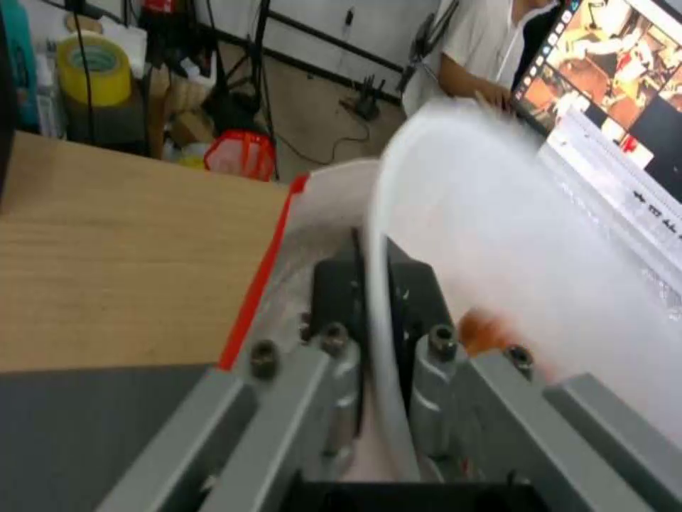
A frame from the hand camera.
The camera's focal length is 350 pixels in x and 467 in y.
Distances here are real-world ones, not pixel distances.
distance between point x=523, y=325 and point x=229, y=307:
34.3cm
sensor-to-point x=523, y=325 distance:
22.4cm
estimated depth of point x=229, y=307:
44.5cm
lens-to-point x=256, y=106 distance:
198.7cm
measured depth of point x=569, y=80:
106.4cm
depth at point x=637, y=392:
19.6cm
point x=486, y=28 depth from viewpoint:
163.6cm
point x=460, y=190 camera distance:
20.5cm
